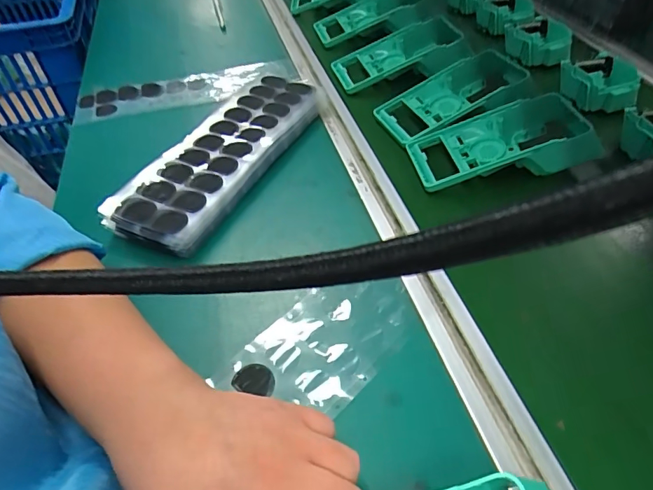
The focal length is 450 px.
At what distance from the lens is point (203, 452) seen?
216 mm

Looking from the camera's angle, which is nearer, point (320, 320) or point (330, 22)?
point (320, 320)

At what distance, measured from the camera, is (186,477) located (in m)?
0.21

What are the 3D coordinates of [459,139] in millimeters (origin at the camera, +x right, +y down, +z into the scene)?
(145, -114, 484)

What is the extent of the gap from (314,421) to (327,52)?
2.042 feet

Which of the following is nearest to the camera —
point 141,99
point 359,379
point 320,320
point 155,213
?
point 359,379

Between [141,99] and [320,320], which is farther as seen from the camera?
[141,99]

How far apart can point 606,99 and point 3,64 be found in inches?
34.80

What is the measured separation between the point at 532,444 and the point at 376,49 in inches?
24.46

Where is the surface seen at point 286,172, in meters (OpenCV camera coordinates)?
(-0.043, -0.078, 0.480)

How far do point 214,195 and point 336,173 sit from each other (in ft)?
0.45

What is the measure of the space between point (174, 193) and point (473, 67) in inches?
15.35

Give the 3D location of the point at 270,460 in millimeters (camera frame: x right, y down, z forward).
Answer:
(-28, 106, 219)

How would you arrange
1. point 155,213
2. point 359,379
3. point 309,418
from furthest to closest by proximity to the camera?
1. point 155,213
2. point 359,379
3. point 309,418

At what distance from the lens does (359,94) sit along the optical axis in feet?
1.94

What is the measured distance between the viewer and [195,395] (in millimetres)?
235

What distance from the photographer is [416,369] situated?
31.4 cm

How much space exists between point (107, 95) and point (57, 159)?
1.074 ft

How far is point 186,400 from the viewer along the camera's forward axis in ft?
0.76

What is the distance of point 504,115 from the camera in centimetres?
48.4

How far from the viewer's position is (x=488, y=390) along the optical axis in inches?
12.03

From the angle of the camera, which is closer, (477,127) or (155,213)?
(155,213)

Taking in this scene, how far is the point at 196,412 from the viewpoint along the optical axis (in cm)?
22.8
